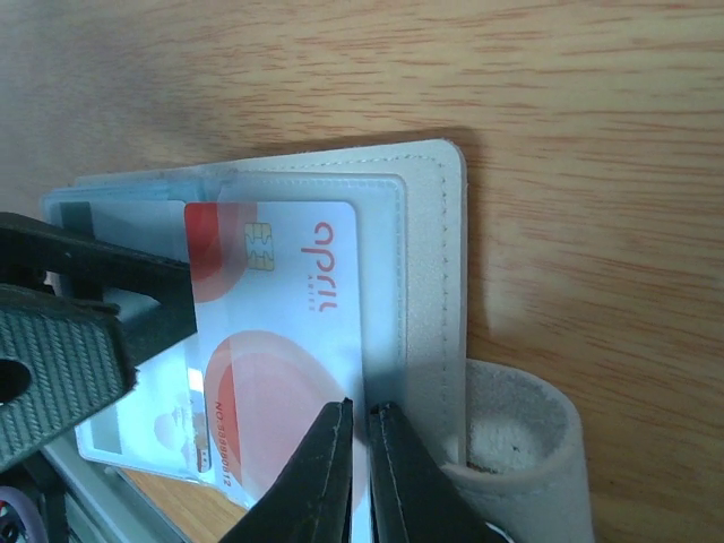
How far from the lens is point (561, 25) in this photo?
0.220 ft

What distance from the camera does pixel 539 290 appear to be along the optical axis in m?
0.07

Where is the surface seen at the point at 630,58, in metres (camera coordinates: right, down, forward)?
(0.039, -0.030, 0.063)

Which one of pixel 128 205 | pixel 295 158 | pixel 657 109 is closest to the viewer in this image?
pixel 657 109

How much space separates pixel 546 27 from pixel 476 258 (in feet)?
0.13

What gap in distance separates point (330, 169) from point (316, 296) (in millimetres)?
27

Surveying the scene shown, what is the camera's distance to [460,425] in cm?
8.3

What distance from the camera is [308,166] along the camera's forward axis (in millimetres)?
96

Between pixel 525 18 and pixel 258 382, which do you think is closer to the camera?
pixel 525 18

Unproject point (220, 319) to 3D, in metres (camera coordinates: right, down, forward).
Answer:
(-0.036, 0.013, 0.117)

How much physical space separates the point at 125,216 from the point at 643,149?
5.30 inches

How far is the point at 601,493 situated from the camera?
2.93 inches

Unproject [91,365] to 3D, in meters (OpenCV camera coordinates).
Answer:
(-0.046, 0.017, 0.075)

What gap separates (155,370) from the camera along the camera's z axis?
138 millimetres

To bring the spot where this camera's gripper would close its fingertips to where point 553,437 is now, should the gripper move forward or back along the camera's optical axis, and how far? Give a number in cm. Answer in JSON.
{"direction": "back", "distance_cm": 2.1}

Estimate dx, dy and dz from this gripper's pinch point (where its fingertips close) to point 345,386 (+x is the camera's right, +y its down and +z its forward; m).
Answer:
(-0.003, -0.008, 0.002)

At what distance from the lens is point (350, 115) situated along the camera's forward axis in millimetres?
94

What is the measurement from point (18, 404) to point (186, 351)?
56mm

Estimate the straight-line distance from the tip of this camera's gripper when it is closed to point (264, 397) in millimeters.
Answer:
30

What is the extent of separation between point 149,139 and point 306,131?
70 millimetres

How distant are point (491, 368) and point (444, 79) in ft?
0.17

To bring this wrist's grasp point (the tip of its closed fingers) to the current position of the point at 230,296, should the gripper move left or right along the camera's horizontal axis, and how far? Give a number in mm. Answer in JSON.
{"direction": "left", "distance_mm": 33}

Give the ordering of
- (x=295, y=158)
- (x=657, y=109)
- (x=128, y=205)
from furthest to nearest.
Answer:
(x=128, y=205)
(x=295, y=158)
(x=657, y=109)

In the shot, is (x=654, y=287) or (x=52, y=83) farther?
(x=52, y=83)

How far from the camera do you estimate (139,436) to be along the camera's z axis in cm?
14.7

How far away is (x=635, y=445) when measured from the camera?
0.230 ft

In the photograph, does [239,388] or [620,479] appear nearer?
[620,479]
